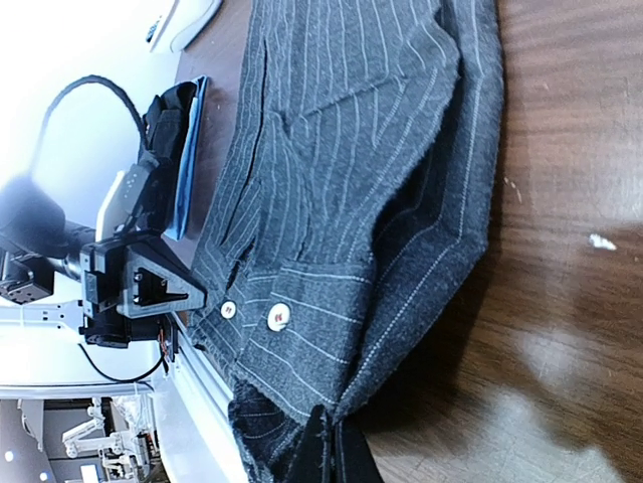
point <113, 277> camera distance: 24.8 cm.
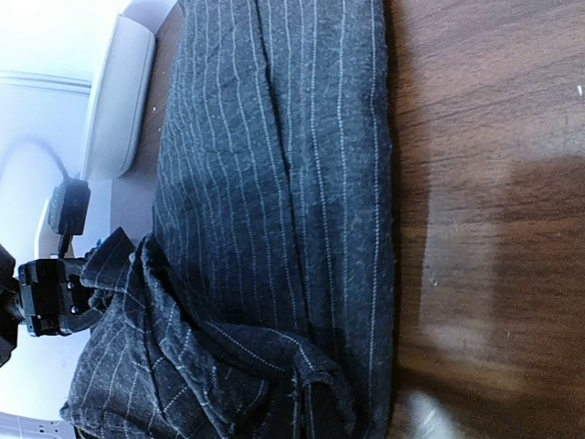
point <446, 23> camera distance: 8.2 cm.
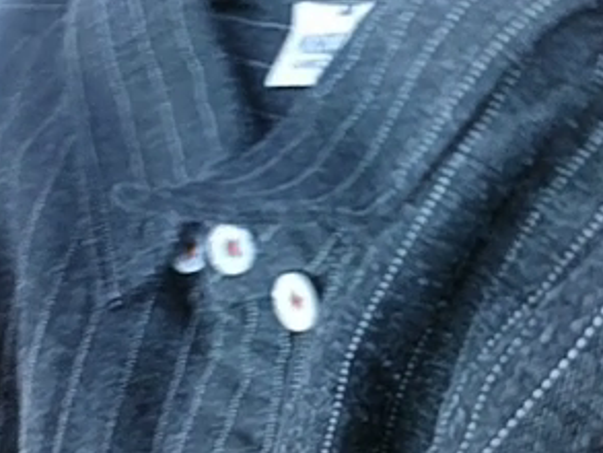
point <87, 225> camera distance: 17.7 cm.
